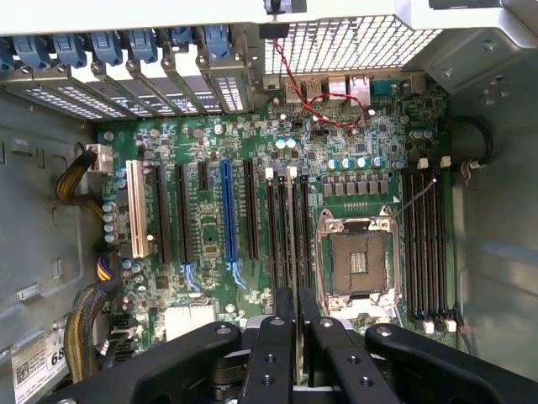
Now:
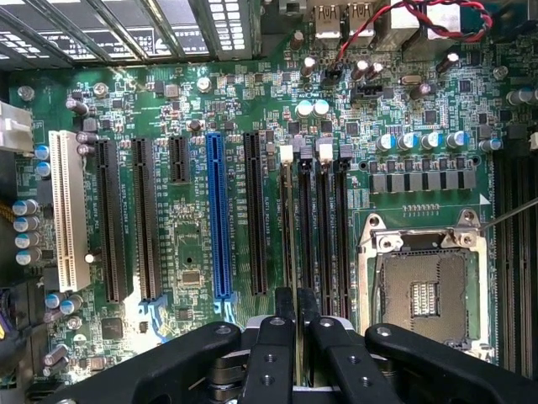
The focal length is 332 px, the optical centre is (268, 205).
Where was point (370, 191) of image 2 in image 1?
[323, 194]
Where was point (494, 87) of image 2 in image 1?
[401, 128]
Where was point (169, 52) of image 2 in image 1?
[195, 109]
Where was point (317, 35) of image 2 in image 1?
[287, 101]
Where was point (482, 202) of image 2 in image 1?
[394, 201]
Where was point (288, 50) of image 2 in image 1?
[271, 107]
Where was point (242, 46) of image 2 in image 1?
[242, 108]
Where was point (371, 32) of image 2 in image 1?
[320, 99]
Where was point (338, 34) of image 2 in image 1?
[300, 100]
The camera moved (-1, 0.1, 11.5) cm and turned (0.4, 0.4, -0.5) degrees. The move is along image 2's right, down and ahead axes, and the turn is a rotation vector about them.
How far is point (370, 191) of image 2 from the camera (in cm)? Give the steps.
Same point in image 1: (323, 194)
Lens distortion: small
With the camera's turn undone = (323, 194) rotated by (-0.4, -0.4, 0.5) degrees = (321, 197)
Parallax in x = 321 - 370 = -49 px
Pixels from centre = 321 - 268 = 53 px
Depth = (focal length · move right - pixels from centre · move ahead) / parallax = (332 · (-1) - 53 · 11.5) / (-49) = (-332 - 609.5) / (-49) = -941.5 / (-49) = 19.2 cm
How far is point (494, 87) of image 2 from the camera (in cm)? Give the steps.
Same point in image 1: (401, 128)
Lens distortion: small
With the camera's turn undone = (401, 128) rotated by (-0.4, -0.4, 0.5) degrees = (399, 132)
Parallax in x = 399 - 494 = -95 px
Pixels from centre = 399 - 268 = 131 px
Depth = (focal length · move right - pixels from centre · move ahead) / parallax = (332 · (-1) - 131 · 11.5) / (-95) = (-332 - 1506.5) / (-95) = -1838.5 / (-95) = 19.4 cm
